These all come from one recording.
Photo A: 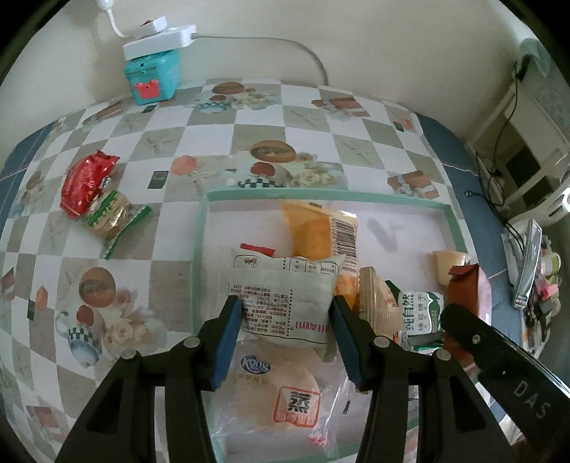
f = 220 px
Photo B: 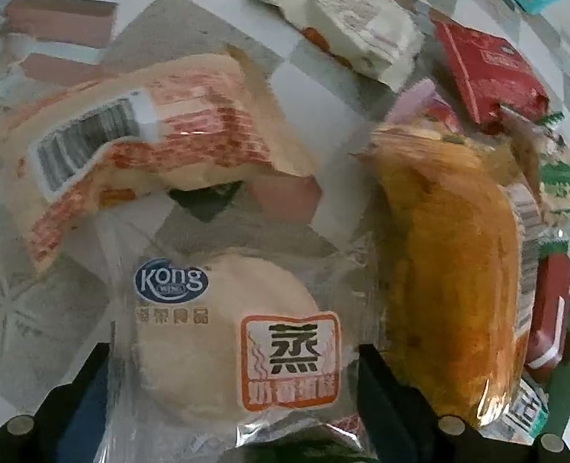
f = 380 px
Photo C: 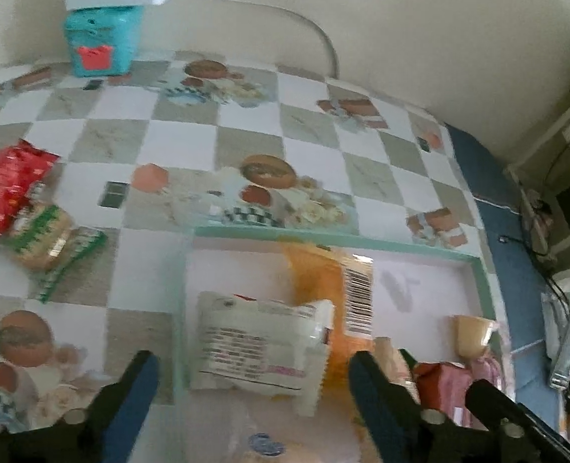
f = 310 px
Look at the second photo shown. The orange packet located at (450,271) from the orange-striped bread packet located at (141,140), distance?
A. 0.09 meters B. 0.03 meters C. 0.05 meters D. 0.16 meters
A
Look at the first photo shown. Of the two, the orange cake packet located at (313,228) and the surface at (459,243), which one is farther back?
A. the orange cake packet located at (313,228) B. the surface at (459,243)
B
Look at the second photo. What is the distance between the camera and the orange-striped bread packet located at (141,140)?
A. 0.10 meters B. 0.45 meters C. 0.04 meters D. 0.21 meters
A
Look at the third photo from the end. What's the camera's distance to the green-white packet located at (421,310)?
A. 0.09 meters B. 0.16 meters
B
